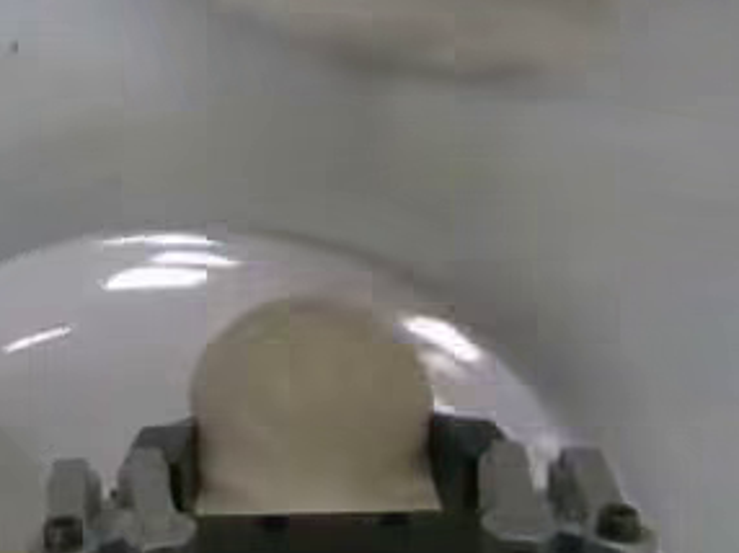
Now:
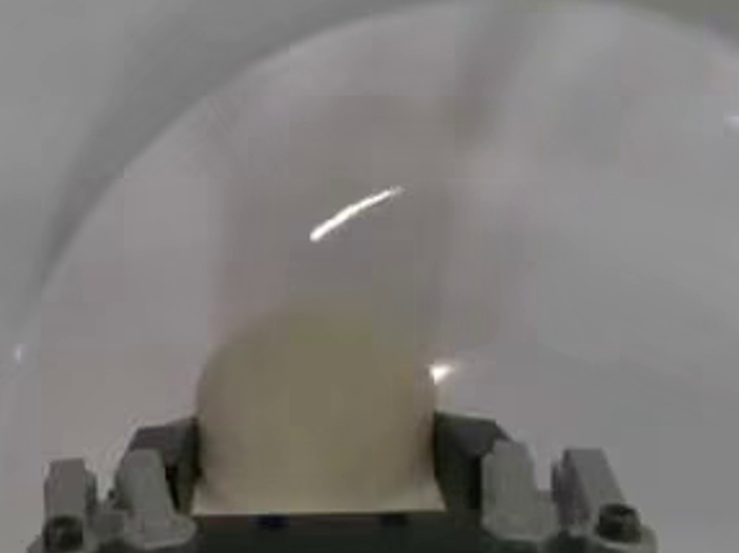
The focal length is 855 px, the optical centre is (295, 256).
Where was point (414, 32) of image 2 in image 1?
[40, 274]
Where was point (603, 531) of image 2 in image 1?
on the gripper
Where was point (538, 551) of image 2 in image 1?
on the gripper
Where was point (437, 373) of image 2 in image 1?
out of view
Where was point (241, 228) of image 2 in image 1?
out of view
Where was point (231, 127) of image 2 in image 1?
out of view
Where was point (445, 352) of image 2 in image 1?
out of view
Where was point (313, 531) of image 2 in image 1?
on the gripper
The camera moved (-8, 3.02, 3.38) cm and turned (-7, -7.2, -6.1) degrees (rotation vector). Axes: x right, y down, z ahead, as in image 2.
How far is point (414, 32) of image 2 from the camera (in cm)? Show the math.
Match in image 1: (40, 274)
Lens distortion: small
Without the rotation = (40, 274) rotated by (7, 7.2, 6.1) degrees = (157, 149)
Shift in x = 157 − 414 = -257 px
Pixels from centre = 157 − 295 = -138 px
Depth = (focal length × move right − pixels from centre × move ahead) / shift = (855 × (-8) − (-138) × 3.38) / (-257) = (-6840 − (-466.44)) / (-257) = -6373.56 / (-257) = 24.8 cm
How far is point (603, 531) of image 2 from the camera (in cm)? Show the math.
Match in image 1: it moves with the camera, so can't triangulate
Depth ≈ 15.7 cm
